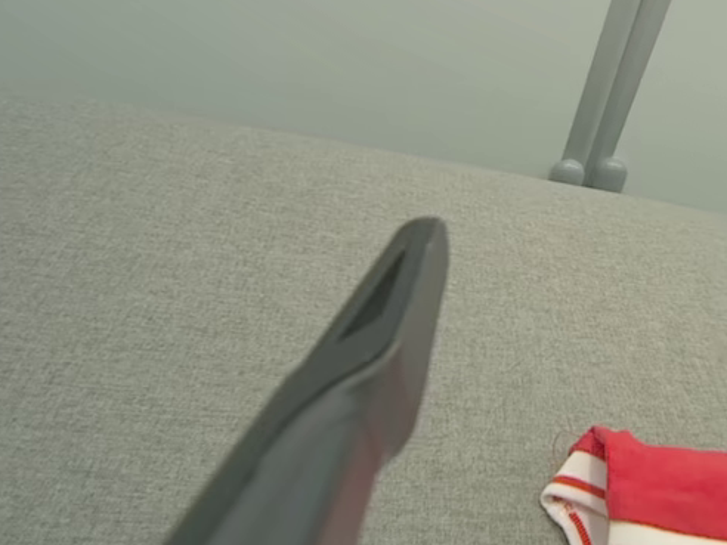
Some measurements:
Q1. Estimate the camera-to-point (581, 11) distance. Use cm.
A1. 66.9

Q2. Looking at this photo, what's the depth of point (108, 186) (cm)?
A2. 37.2

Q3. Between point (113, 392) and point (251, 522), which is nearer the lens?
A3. point (251, 522)

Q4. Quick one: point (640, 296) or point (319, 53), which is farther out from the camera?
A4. point (319, 53)

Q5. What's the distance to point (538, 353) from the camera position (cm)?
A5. 30.8

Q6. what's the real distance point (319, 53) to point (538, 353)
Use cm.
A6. 48.5

